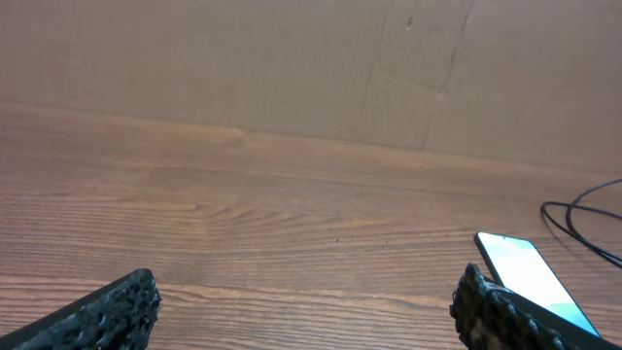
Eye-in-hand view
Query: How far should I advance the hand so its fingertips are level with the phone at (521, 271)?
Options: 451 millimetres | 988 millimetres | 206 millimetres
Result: 206 millimetres
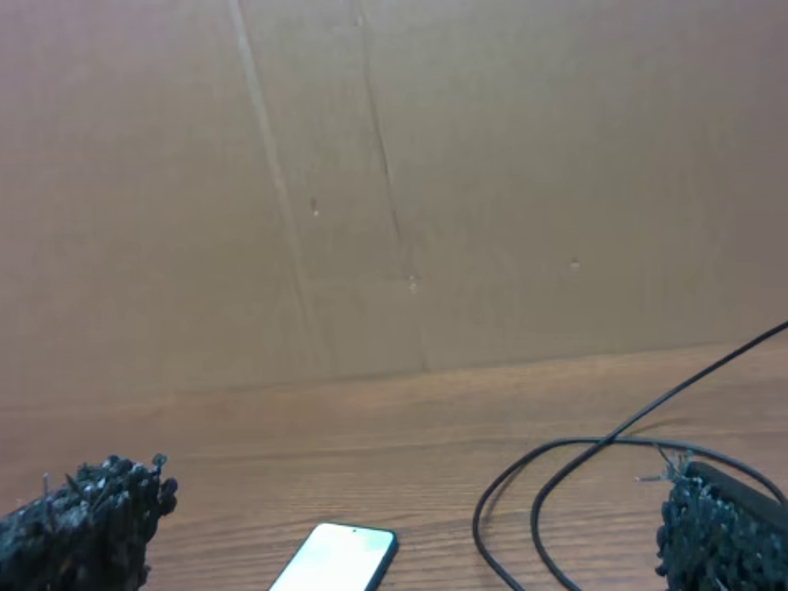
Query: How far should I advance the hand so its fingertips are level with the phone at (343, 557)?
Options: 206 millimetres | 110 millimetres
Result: 206 millimetres
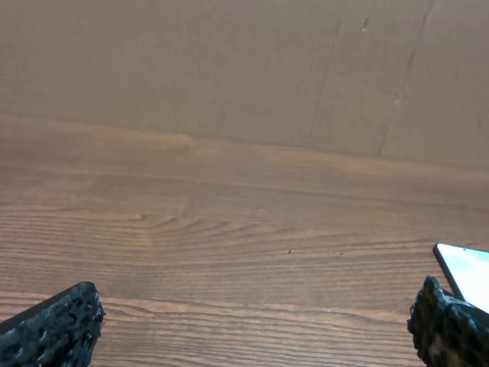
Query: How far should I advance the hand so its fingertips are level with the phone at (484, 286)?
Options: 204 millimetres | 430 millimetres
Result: 204 millimetres
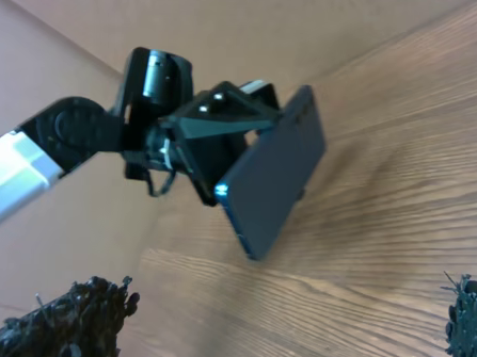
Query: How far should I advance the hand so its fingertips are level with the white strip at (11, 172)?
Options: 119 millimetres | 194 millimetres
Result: 194 millimetres
